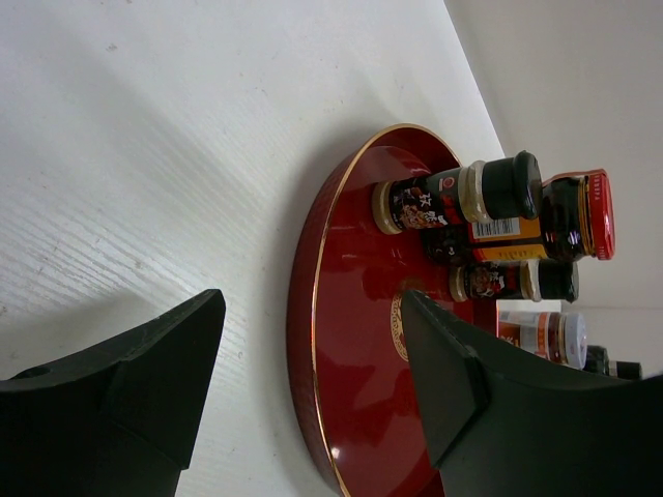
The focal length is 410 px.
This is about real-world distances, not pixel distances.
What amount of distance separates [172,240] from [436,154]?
0.841 ft

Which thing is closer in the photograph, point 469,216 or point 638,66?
point 469,216

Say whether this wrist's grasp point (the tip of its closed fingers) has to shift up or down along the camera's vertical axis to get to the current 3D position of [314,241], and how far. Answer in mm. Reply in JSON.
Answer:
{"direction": "up", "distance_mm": 23}

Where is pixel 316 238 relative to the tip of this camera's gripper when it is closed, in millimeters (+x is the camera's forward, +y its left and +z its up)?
(66, -1, 25)

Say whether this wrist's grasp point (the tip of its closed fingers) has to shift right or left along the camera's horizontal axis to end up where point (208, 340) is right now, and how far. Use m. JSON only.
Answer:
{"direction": "left", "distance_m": 0.032}

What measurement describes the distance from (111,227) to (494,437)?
5.76 inches

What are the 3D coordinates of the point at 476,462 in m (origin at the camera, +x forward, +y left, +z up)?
(0.080, -0.031, -0.042)

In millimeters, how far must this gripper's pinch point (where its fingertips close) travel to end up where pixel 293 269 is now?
79

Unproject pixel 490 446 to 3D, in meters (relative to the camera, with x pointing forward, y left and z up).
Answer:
(0.074, -0.031, -0.035)

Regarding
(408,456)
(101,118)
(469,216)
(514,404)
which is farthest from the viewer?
(408,456)

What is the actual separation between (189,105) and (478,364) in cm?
16.7

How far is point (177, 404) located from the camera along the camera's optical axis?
0.337ft

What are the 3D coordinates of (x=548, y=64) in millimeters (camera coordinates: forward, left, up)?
(486, -274, 231)

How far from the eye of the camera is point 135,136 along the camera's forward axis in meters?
0.164

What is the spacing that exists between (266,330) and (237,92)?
0.125m

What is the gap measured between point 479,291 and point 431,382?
28.7 cm

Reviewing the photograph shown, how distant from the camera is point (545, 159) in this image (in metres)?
0.601

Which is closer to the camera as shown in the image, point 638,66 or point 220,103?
point 220,103

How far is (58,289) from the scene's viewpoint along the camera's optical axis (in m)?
0.139

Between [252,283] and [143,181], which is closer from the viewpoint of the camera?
[143,181]

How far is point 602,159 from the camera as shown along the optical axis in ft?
1.848

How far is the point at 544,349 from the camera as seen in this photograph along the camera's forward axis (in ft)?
1.441

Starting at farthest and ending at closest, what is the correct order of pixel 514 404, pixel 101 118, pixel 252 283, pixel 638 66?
pixel 638 66 > pixel 252 283 > pixel 101 118 > pixel 514 404

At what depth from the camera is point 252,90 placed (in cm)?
21.5

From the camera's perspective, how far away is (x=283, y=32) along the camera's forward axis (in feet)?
0.777

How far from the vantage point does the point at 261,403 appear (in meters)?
0.206

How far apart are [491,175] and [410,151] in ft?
0.356
